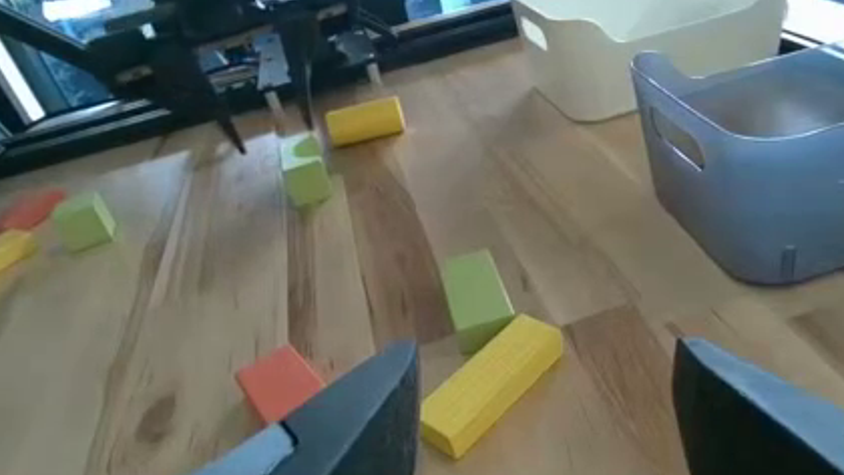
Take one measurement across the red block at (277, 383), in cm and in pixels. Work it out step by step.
Physical size ≈ 3.0 cm
Edge pixels: (250, 402), (307, 364)
Size in the image = √((307 - 250)² + (402 - 364)²) = 69 px
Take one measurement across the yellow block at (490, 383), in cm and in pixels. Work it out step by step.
Physical size ≈ 2.6 cm
Edge pixels: (469, 362), (512, 405)
Size in the image = √((512 - 469)² + (405 - 362)²) = 61 px
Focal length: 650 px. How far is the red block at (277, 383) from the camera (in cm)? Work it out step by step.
Depth = focal length · physical size / size in the image = 650 · 3.0 / 69 = 28.3 cm
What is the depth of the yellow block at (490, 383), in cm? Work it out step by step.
Depth = focal length · physical size / size in the image = 650 · 2.6 / 61 = 27.7 cm
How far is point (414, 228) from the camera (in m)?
0.422
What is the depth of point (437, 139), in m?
0.533
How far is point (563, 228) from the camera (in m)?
0.390
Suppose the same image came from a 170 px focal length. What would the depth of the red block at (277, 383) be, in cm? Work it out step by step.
Depth = focal length · physical size / size in the image = 170 · 3.0 / 69 = 7.4 cm
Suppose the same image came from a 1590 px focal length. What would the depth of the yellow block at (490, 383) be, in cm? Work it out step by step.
Depth = focal length · physical size / size in the image = 1590 · 2.6 / 61 = 67.8 cm
